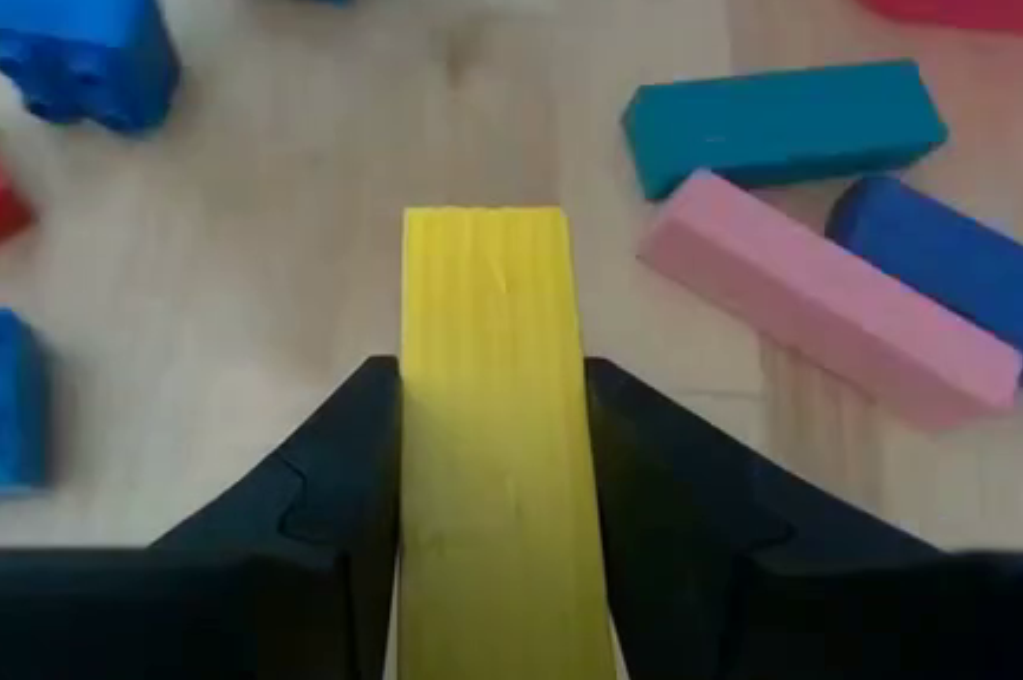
<question>In a depth map from this camera where larger values mean farther, would the pink bar have a larger value than the long yellow block @ (499, 572)?</question>
<answer>yes</answer>
<question>If a second camera were placed far out along the first camera's view direction, facing back at it, which object would it see as more distant, the long yellow block @ (499, 572) or the pink bar?</question>
<answer>the long yellow block</answer>
<question>Moving rightward in the image from the pink bar, is the gripper heading toward or away from the long yellow block @ (499, 572)?</question>
<answer>away from</answer>
<question>Is pulling the long yellow block @ (499, 572) to the left in the photo a way to move it away from the pink bar?</question>
<answer>yes</answer>
